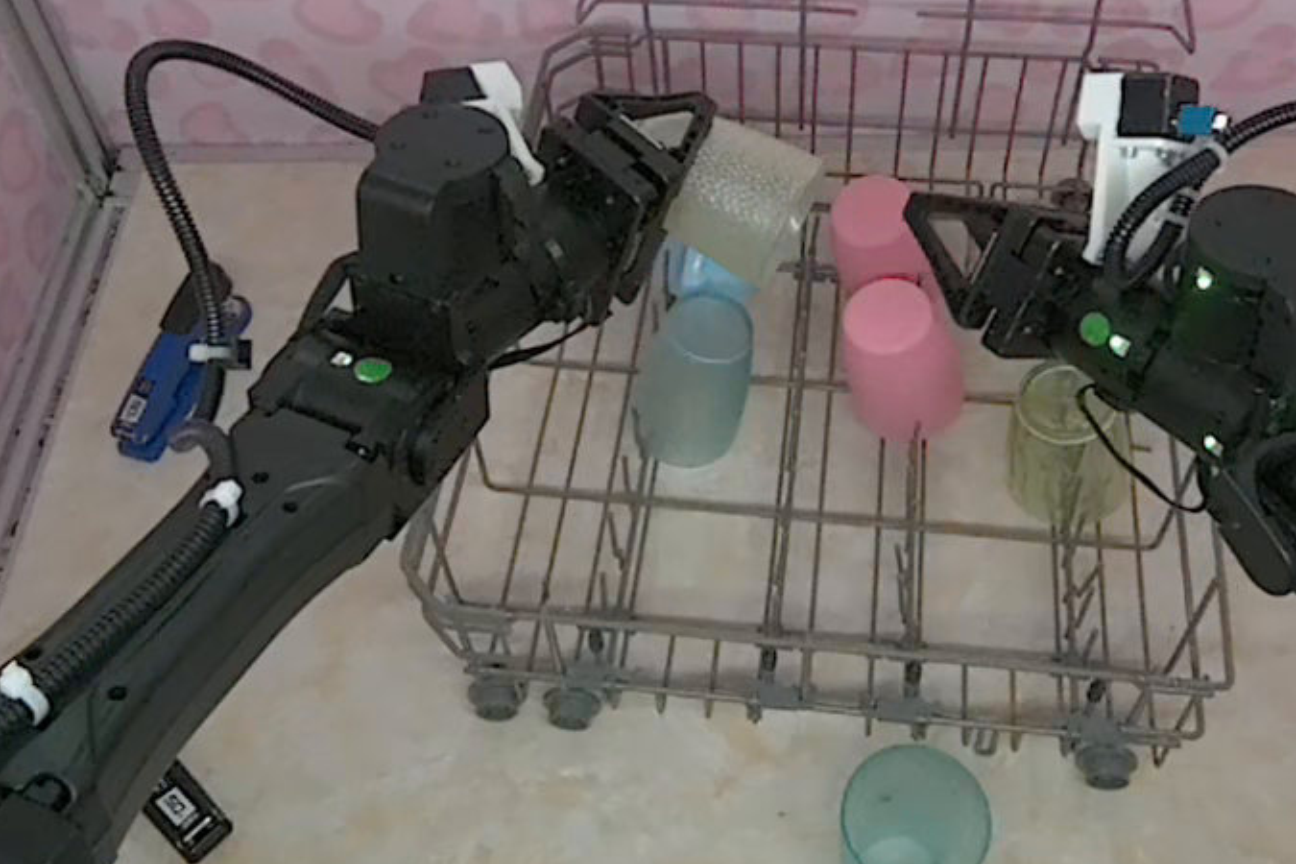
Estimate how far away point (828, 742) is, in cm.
90.2
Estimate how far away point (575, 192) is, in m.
0.70
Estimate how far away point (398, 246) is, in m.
0.59
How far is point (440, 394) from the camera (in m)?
0.60
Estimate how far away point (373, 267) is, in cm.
60.4
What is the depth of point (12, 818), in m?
0.42
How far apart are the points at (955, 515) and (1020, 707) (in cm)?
15.1
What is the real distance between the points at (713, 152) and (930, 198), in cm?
11.3
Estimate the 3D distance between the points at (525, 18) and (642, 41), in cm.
12.3
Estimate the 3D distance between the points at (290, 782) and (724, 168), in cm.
47.5
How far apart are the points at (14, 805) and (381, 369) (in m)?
0.22
